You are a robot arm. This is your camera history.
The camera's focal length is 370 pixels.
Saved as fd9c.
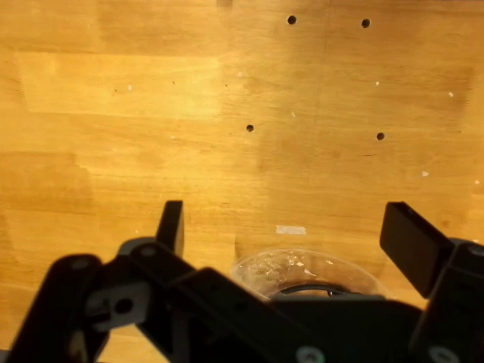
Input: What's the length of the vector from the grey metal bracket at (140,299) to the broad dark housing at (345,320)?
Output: Roughly 6.0 centimeters.
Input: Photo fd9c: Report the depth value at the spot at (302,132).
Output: Roughly 47.4 centimeters.
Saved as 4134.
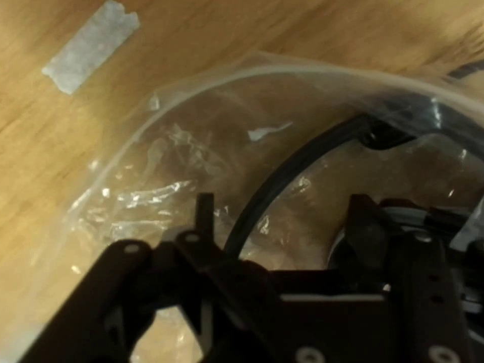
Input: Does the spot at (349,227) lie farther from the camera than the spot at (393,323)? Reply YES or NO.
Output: YES.
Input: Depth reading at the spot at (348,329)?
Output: Roughly 8.7 centimeters.
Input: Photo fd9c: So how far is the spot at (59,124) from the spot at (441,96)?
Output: Roughly 48.9 centimeters.
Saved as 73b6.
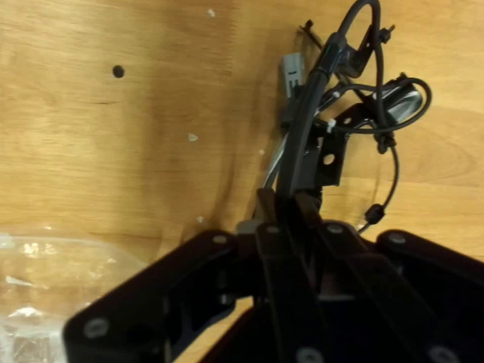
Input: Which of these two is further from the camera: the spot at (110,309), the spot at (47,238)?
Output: The spot at (47,238).
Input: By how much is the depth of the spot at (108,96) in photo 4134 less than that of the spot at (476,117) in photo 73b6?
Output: 23.9 centimeters.
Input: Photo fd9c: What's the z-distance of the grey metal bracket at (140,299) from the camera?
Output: Roughly 11.2 centimeters.
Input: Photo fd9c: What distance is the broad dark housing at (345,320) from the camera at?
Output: Roughly 8.9 centimeters.
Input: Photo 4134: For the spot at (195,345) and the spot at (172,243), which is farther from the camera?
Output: The spot at (195,345).
